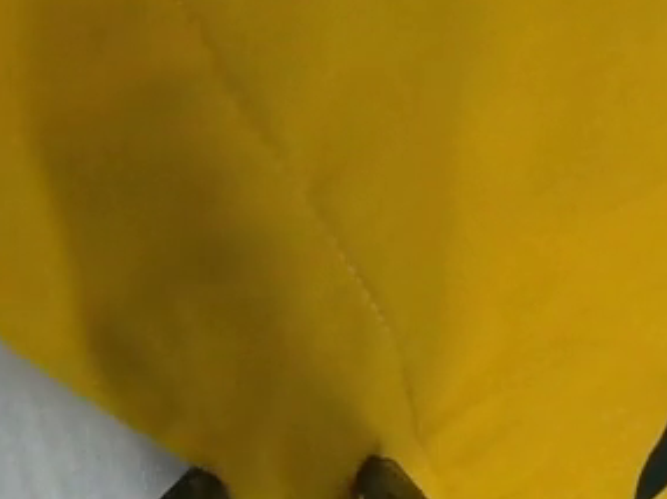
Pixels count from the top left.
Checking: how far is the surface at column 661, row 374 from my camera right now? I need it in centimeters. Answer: 16.9
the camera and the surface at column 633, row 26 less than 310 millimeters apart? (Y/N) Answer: Y
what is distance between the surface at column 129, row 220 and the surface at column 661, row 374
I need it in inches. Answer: 4.1
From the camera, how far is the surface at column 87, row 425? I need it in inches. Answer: 4.9
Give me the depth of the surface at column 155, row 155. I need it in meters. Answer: 0.115
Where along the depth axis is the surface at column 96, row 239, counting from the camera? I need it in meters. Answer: 0.114
